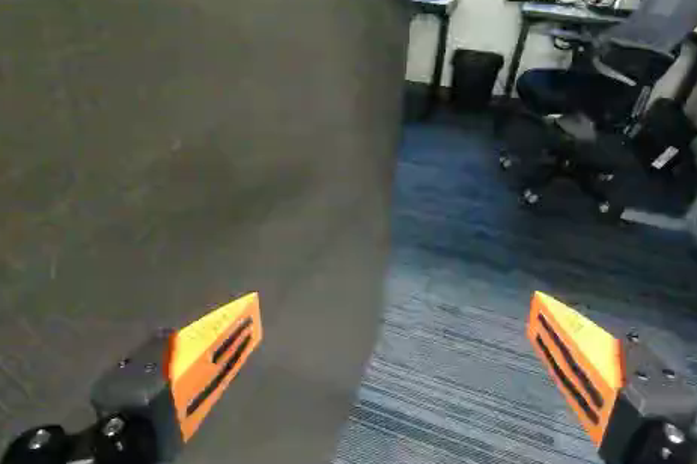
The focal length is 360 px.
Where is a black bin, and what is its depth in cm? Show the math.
Position in the image: (476, 79)
Edge pixels: (452, 79), (494, 83)
Apparent size = sqrt((494 - 452)^2 + (83 - 79)^2) = 42 px
Actual size ≈ 31.2 cm
Depth = focal length * actual size / apparent size = 360 * 31.2 / 42 = 267.4 cm
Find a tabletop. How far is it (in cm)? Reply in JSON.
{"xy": [569, 15], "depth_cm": 206.5}
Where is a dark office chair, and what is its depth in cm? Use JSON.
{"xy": [652, 18], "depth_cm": 157.1}
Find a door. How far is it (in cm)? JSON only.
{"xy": [146, 116], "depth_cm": 18.9}
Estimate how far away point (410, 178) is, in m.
1.982
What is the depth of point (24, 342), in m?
0.155
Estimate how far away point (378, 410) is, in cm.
99.7
